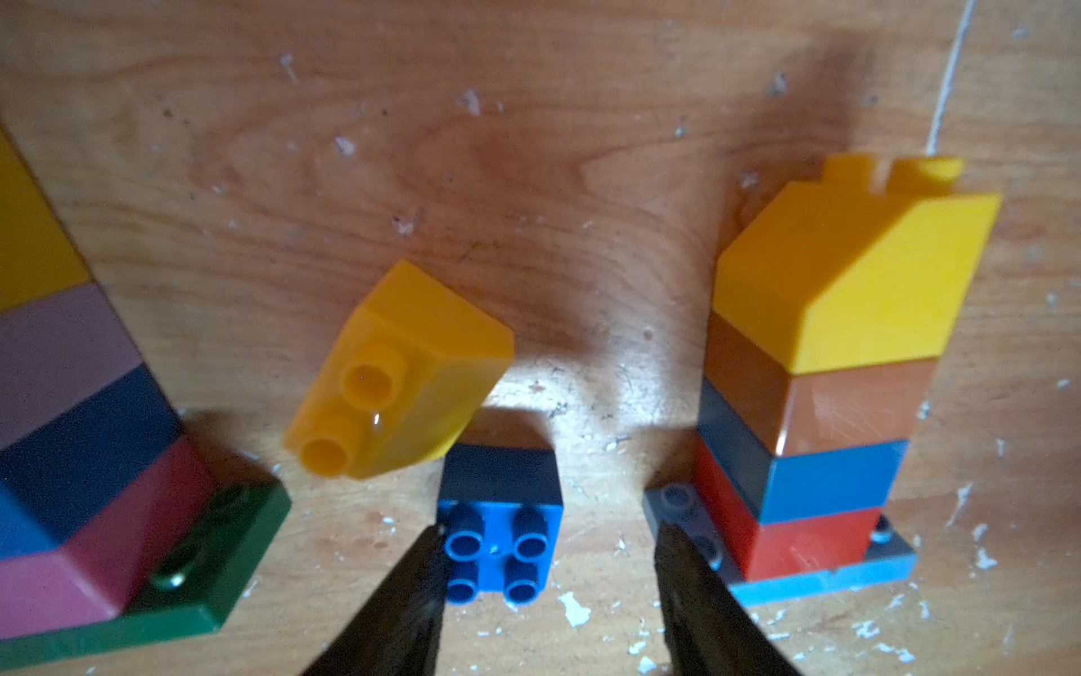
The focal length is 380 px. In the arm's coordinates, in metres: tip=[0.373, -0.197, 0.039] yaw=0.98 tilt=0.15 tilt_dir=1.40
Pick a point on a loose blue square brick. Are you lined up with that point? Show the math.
Loose blue square brick: pixel (501, 526)
Spot straight below the gripper: (546, 541)
Gap right in the image ≈ -0.010 m
Gap up in the image ≈ 0.003 m
Image right, in the arm's axes = (cos(yaw), sin(yaw)) = (cos(0.98), sin(0.98)) = (0.557, 0.830)
Image up, in the arm's axes = (-sin(yaw), cos(yaw)) = (-0.830, 0.557)
Move = gap right · image right + gap up · image up = -0.010 · (0.557, 0.830) + 0.003 · (-0.830, 0.557) = (-0.008, -0.007) m
New position = tip + move = (0.373, -0.197) + (-0.008, -0.007) = (0.365, -0.204) m
Length of the move = √((-0.008)² + (-0.007)²) = 0.011 m
Lined up (within 0.02 m)? 0.011 < 0.02, so yes
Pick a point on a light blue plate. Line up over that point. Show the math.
Light blue plate: pixel (828, 579)
Spot straight below the gripper: (546, 541)
Gap right in the image ≈ 0.074 m
Gap up in the image ≈ -0.013 m
Image right, in the arm's axes = (cos(yaw), sin(yaw)) = (cos(0.98), sin(0.98)) = (0.557, 0.830)
Image up, in the arm's axes = (-sin(yaw), cos(yaw)) = (-0.830, 0.557)
Move = gap right · image right + gap up · image up = 0.074 · (0.557, 0.830) + (-0.013) · (-0.830, 0.557) = (0.052, 0.054) m
New position = tip + move = (0.373, -0.197) + (0.052, 0.054) = (0.425, -0.143) m
Length of the move = √(0.052² + 0.054²) = 0.075 m
Lined up to begin with (within 0.02 m)? 0.075 ≥ 0.02, so no
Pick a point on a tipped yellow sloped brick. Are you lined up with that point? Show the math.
Tipped yellow sloped brick: pixel (403, 363)
Spot straight below the gripper: (546, 541)
Gap right in the image ≈ -0.025 m
Gap up in the image ≈ 0.053 m
Image right, in the arm's axes = (cos(yaw), sin(yaw)) = (cos(0.98), sin(0.98)) = (0.557, 0.830)
Image up, in the arm's axes = (-sin(yaw), cos(yaw)) = (-0.830, 0.557)
Move = gap right · image right + gap up · image up = -0.025 · (0.557, 0.830) + 0.053 · (-0.830, 0.557) = (-0.058, 0.009) m
New position = tip + move = (0.373, -0.197) + (-0.058, 0.009) = (0.315, -0.188) m
Length of the move = √((-0.058)² + 0.009²) = 0.059 m
Lined up (within 0.02 m)? 0.059 ≥ 0.02, so no
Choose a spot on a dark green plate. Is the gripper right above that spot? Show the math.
Dark green plate: pixel (212, 573)
Spot straight below the gripper: (546, 541)
Gap right in the image ≈ -0.074 m
Gap up in the image ≈ 0.005 m, ignoring height (the point only appears below the landing spot because of the viewpoint)
Image right, in the arm's axes = (cos(yaw), sin(yaw)) = (cos(0.98), sin(0.98)) = (0.557, 0.830)
Image up, in the arm's axes = (-sin(yaw), cos(yaw)) = (-0.830, 0.557)
Move = gap right · image right + gap up · image up = -0.074 · (0.557, 0.830) + 0.005 · (-0.830, 0.557) = (-0.045, -0.059) m
New position = tip + move = (0.373, -0.197) + (-0.045, -0.059) = (0.328, -0.256) m
Length of the move = √((-0.045)² + (-0.059)²) = 0.074 m
Lined up (within 0.02 m)? 0.074 ≥ 0.02, so no
